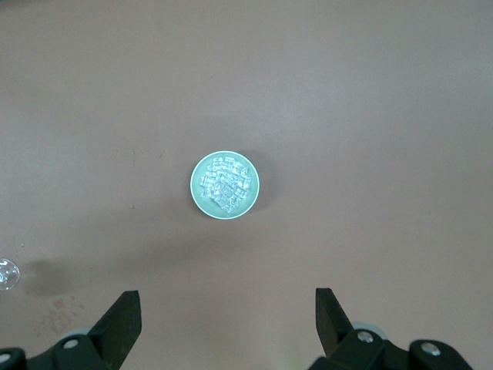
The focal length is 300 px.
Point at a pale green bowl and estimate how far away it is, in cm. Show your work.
Pixel: (208, 206)
Edges: (190, 185), (259, 185)
Apparent size = 259 − 190 = 69 px
Actual size ≈ 13.5 cm
Distance from the camera = focal length × actual size ÷ apparent size = 300 × 13.5 ÷ 69 = 58.7 cm
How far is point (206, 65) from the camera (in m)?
0.60
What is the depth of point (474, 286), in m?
0.67
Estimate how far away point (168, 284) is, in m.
0.65
